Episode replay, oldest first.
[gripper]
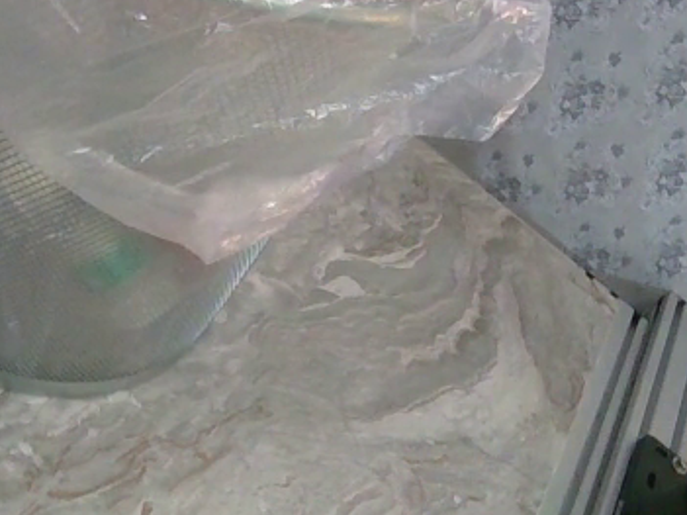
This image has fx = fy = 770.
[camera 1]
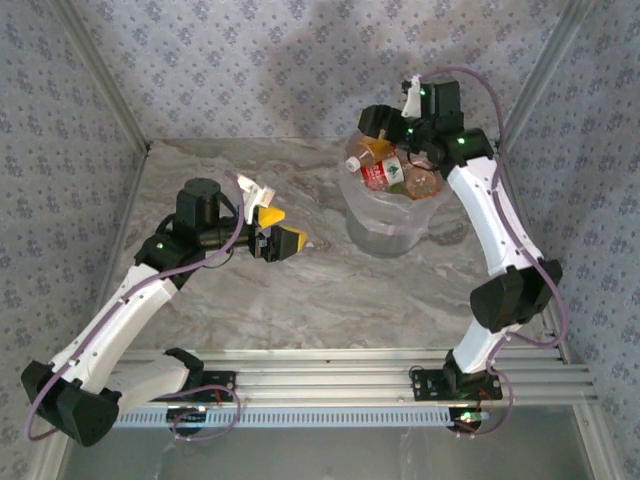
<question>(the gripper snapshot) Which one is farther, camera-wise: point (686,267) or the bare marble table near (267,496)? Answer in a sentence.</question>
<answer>Depth comparison of point (686,267) and the bare marble table near (267,496): the farther is point (686,267).</answer>
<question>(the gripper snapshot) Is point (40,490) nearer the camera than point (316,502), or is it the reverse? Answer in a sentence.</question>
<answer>Weighing point (40,490) against point (316,502) for camera distance, the nearer is point (40,490).</answer>
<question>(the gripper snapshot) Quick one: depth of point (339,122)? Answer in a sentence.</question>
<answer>From the lens, point (339,122) is about 273 millimetres away.</answer>
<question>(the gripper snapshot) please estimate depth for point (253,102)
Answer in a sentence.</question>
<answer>The picture puts point (253,102) at a depth of 254 millimetres.</answer>
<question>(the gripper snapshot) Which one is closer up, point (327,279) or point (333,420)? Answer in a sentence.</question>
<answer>Of the two, point (327,279) and point (333,420), the one nearest the camera is point (333,420).</answer>
